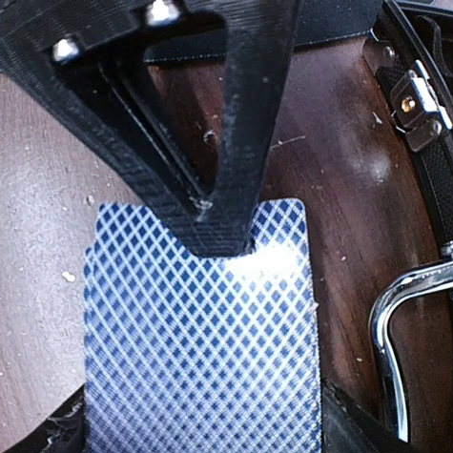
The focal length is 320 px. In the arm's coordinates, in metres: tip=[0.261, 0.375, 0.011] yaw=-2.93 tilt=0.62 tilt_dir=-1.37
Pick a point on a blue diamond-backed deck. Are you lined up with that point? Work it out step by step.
Blue diamond-backed deck: pixel (203, 350)
Where the gripper would land if lowered straight down: (208, 400)
Gap right in the image ≈ -0.001 m
Gap up in the image ≈ 0.020 m
Image right, in the arm's axes = (cos(yaw), sin(yaw)) = (cos(-2.93), sin(-2.93)) = (-0.978, -0.210)
Image up, in the arm's axes = (-sin(yaw), cos(yaw)) = (0.210, -0.978)
Move = gap right · image right + gap up · image up = -0.001 · (-0.978, -0.210) + 0.020 · (0.210, -0.978) = (0.005, -0.019) m
New position = tip + move = (0.261, 0.375) + (0.005, -0.019) = (0.266, 0.356) m
Length of the move = √(0.005² + (-0.019)²) = 0.01965 m
Lined up (within 0.02 m)? 0.01965 < 0.02, so yes
